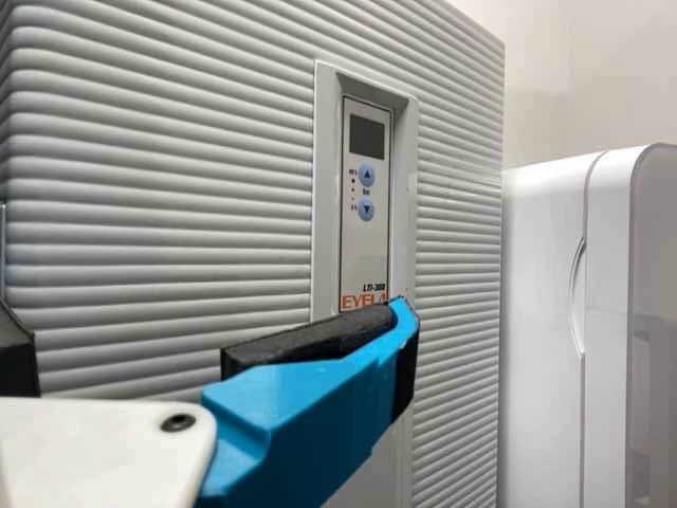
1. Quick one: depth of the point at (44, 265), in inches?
5.1
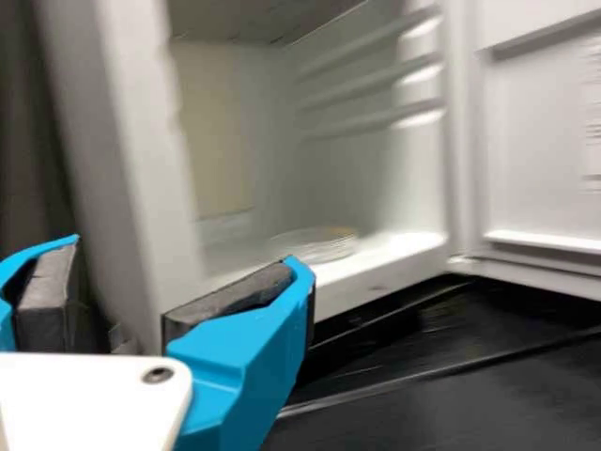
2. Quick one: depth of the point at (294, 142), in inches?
24.0
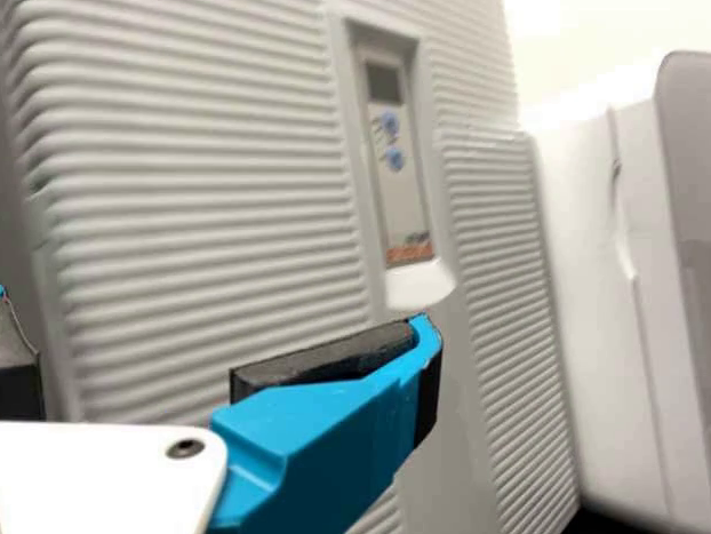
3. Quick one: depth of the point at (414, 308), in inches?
8.4
